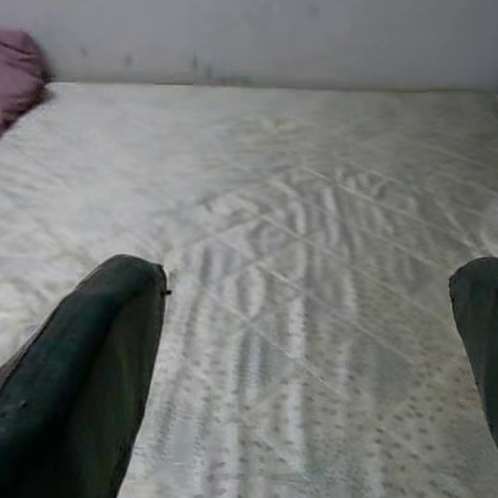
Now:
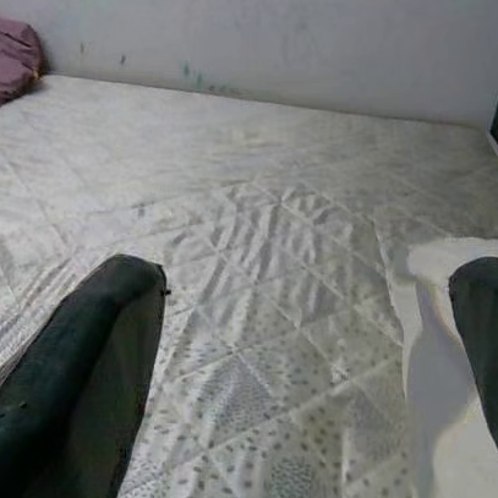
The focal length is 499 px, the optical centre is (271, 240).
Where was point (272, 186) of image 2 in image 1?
[321, 168]
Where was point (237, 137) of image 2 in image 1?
[267, 125]
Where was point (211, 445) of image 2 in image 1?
[376, 416]
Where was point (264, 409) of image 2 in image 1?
[409, 376]
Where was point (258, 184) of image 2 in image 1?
[307, 167]
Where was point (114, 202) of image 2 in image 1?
[177, 201]
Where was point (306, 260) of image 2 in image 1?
[386, 235]
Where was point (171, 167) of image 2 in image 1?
[217, 161]
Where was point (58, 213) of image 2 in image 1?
[127, 219]
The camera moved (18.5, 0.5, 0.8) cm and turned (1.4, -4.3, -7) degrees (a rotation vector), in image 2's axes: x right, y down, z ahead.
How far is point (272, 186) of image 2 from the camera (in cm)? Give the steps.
Same point in image 1: (321, 168)
Lens distortion: small
Corrected for the turn = (321, 168) rotated by (-1.4, 4.3, 7) degrees = (367, 189)
Shift in x = 367 - 272 = 95 px
Pixels from centre = 367 - 271 = 96 px
Depth = (focal length * move right - pixels from centre * move ahead) / shift = (499 * 18.5 - 96 * 0.8) / 95 = (9231.5 - 76.8) / 95 = 9154.7 / 95 = 96.4 cm
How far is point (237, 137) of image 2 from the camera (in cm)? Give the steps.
Same point in image 1: (267, 125)
Lens distortion: small
Corrected for the turn = (267, 125) rotated by (-1.4, 4.3, 7) degrees = (318, 140)
Shift in x = 318 - 237 = 81 px
Pixels from centre = 318 - 271 = 47 px
Depth = (focal length * move right - pixels from centre * move ahead) / shift = (499 * 18.5 - 47 * 0.8) / 81 = (9231.5 - 37.6) / 81 = 9193.9 / 81 = 113.5 cm
